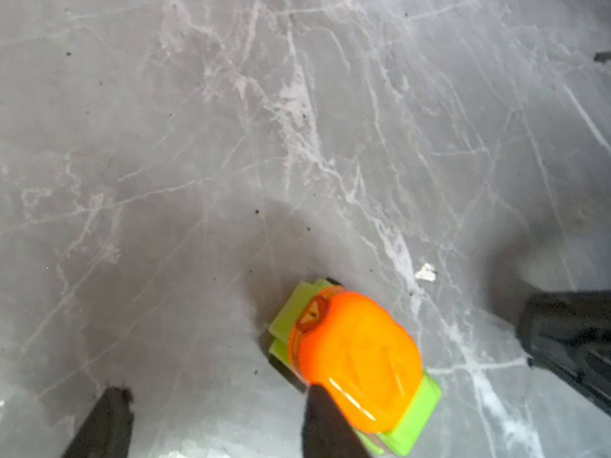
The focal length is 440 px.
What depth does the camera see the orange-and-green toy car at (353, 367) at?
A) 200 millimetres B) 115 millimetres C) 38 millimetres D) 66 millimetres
B
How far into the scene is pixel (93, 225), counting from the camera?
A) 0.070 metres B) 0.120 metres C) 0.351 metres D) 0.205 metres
B
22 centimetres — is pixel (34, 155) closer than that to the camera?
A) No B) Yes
B
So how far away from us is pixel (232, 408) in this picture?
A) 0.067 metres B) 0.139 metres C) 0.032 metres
B
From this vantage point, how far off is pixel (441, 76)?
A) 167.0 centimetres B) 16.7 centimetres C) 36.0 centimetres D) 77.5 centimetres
B
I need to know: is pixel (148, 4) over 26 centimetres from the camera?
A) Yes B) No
B
